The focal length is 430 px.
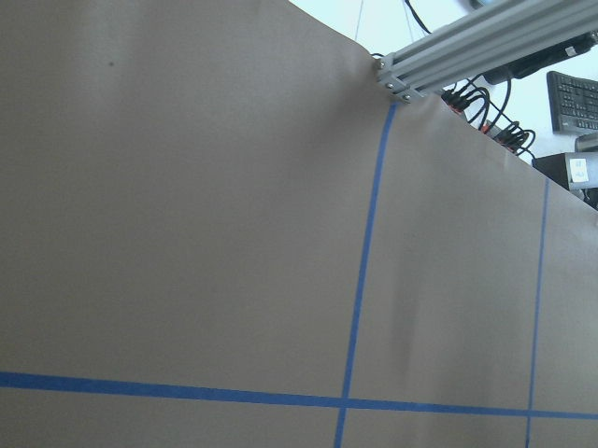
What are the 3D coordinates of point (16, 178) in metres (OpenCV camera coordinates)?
(-0.201, -0.034, 0.307)

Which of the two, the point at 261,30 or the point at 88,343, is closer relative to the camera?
the point at 88,343

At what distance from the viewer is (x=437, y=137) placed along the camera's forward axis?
1.857ft

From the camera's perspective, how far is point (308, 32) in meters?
0.461

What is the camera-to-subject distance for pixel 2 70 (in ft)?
1.005

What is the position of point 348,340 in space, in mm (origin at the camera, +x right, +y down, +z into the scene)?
(52, 122, 461)

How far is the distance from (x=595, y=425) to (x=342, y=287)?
24.41 inches

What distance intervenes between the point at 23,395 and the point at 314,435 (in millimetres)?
259

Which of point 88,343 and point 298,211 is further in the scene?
point 298,211

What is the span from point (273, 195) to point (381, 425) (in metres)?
0.281

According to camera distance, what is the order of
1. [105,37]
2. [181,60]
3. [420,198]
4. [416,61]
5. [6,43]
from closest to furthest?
[6,43] < [105,37] < [181,60] < [416,61] < [420,198]

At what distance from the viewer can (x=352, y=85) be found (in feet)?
1.609

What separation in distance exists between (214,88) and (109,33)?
94mm

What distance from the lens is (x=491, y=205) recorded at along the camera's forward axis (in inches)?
24.54

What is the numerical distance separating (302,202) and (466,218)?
26.8 centimetres

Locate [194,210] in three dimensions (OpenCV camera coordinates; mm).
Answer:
(-91, -13, 378)

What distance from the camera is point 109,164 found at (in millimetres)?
342

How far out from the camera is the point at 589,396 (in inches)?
29.25

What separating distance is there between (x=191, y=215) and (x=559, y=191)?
64.6cm

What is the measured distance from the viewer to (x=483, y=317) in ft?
1.948

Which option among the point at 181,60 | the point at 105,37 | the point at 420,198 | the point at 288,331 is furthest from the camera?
the point at 420,198

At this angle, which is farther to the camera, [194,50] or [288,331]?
[288,331]

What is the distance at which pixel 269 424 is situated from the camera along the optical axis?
402 mm
